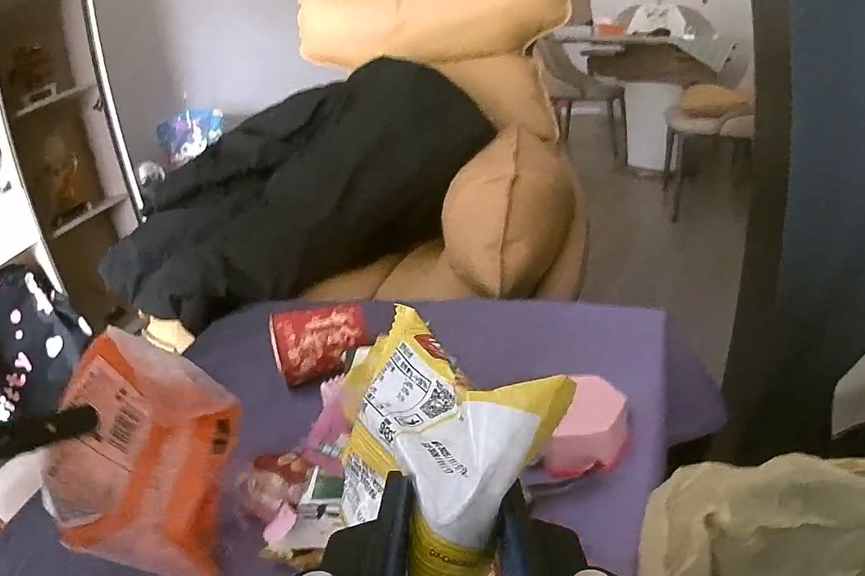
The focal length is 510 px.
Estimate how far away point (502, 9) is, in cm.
83.9
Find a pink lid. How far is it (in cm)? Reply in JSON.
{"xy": [588, 433], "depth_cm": 28.9}
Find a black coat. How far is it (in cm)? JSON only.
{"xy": [317, 179], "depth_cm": 69.3}
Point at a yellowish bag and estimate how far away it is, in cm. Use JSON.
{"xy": [835, 573], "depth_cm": 24.7}
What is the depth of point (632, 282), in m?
1.684
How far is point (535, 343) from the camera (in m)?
0.435
